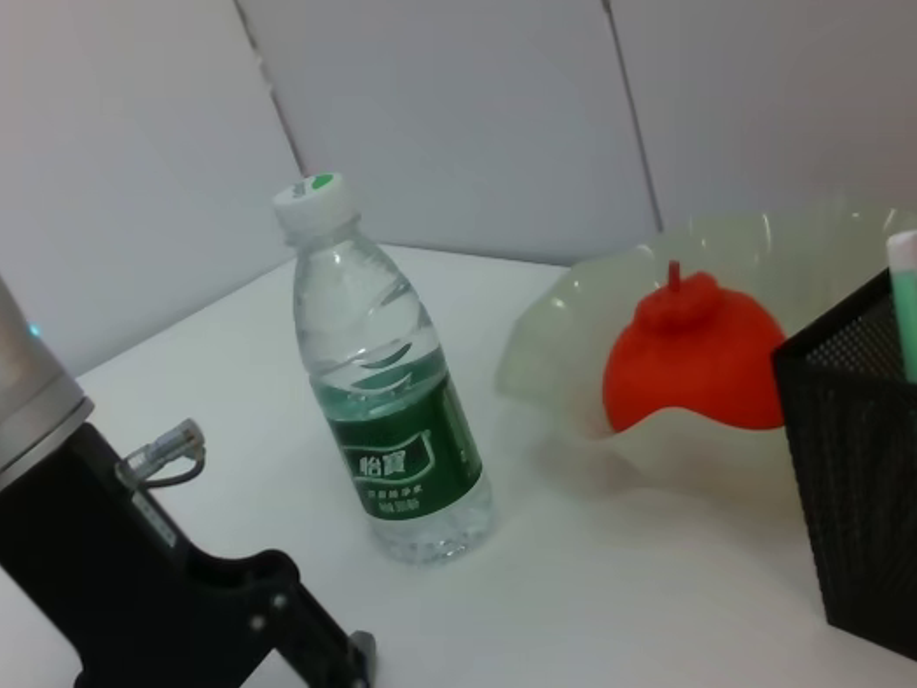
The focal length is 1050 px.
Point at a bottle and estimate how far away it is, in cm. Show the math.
Pixel: (385, 379)
Endpoints: (309, 177), (444, 559)
Span in the image = √((444 − 309)² + (559 − 177)²) = 405 px
Actual span ≈ 17.9 cm
Depth = focal length × actual span / span in the image = 1050 × 17.9 / 405 = 46.4 cm
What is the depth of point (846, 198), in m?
0.528
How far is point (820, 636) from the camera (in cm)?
36.7
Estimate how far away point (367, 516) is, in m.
0.489
